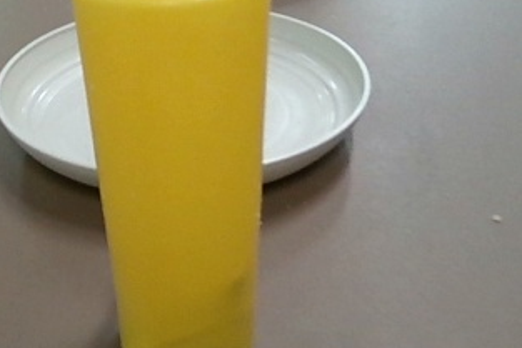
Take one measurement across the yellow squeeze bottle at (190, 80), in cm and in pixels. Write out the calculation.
Real span ≈ 4.3 cm
Opposite edges: (87, 96), (265, 70)
Span in the image = √((265 − 87)² + (96 − 70)²) = 180 px
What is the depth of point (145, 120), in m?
0.144
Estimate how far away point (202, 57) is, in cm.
14.0
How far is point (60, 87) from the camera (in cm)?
37.3
